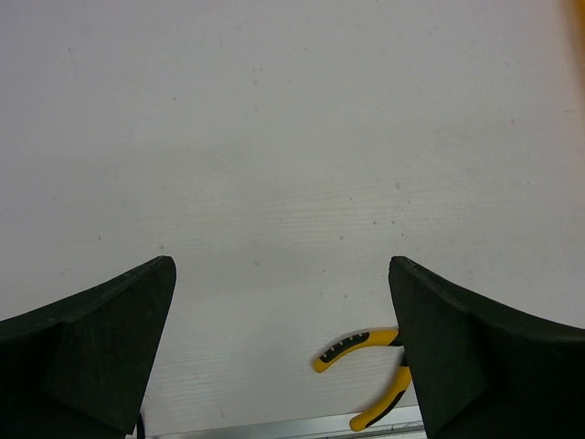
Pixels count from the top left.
fingertip plane to the pliers @ column 380, row 337:
0.044 m
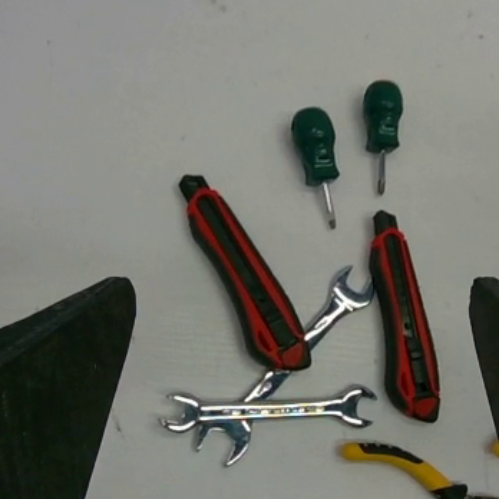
fingertip plane to the screwdriver @ column 383, row 105:
0.284 m
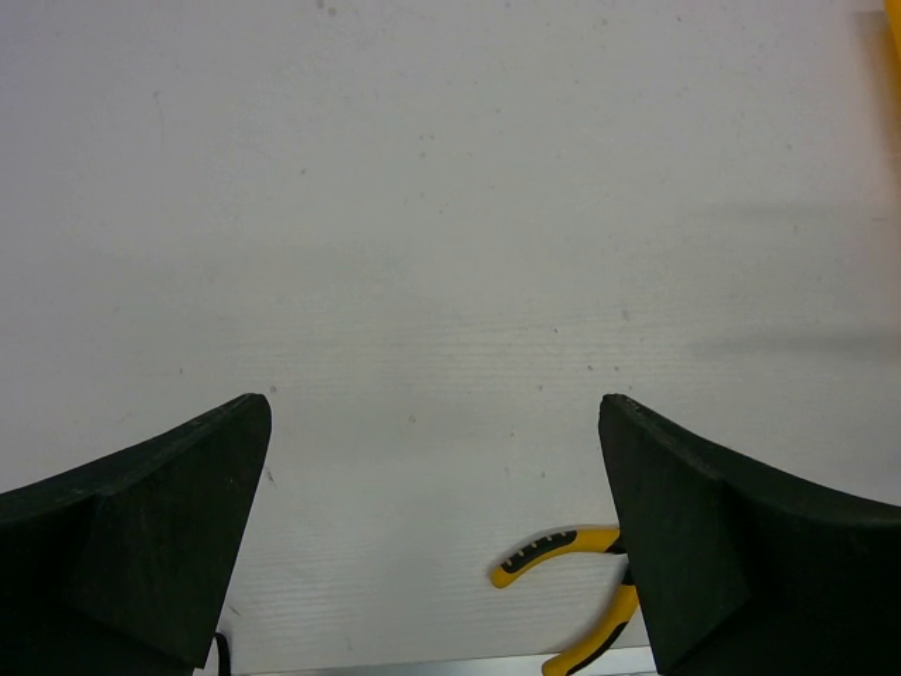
fingertip plane to the pliers @ column 601, row 541:
0.037 m
